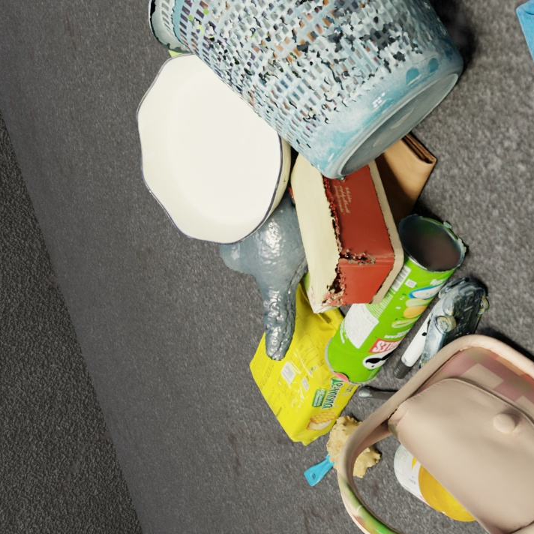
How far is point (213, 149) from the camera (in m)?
0.73
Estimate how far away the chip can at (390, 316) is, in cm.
73.1
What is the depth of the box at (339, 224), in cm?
66.7
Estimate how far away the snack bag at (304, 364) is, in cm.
94.4
